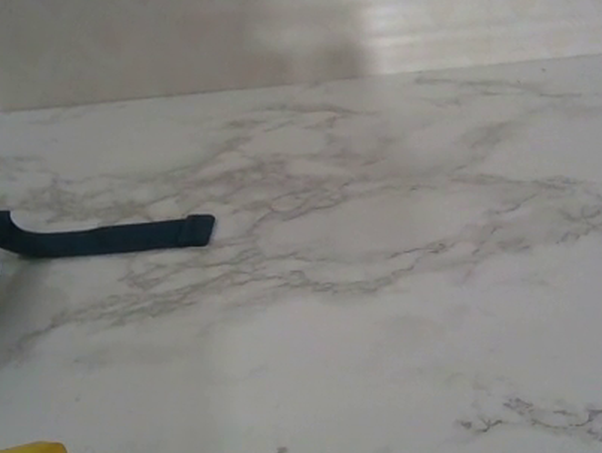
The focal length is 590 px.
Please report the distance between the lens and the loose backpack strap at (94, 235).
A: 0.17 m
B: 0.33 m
B
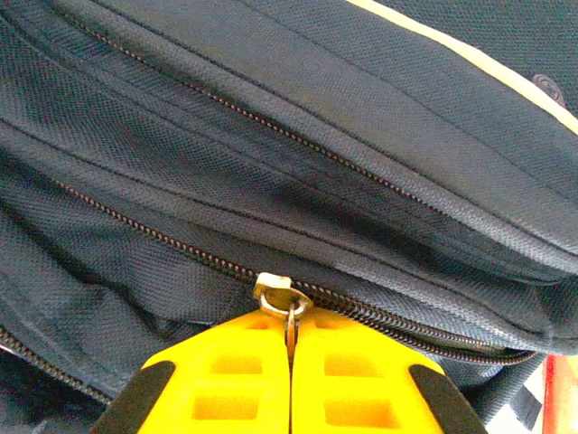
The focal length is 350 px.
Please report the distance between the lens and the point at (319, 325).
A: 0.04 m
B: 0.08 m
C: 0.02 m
B
